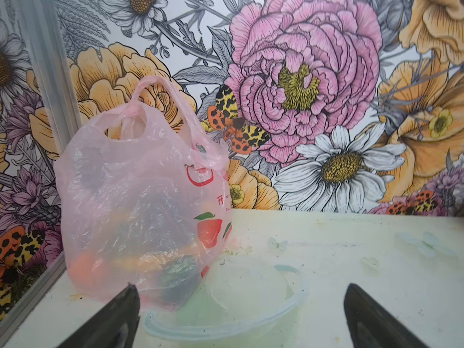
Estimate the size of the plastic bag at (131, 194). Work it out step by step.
True span: about 29.4 cm
Opposite edges: (78, 130), (201, 278)
Span in pixels = sqrt((201 - 78)^2 + (278 - 130)^2) = 192 px
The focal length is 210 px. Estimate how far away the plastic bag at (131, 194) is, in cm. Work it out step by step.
Distance from the camera = focal length * true span / span in pixels = 210 * 29.4 / 192 = 32.2 cm
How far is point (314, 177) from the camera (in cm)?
55.2
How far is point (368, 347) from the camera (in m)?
0.08
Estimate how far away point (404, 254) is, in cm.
46.8
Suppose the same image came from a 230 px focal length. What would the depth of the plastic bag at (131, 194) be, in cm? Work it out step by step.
Distance from the camera = focal length * true span / span in pixels = 230 * 29.4 / 192 = 35.2 cm
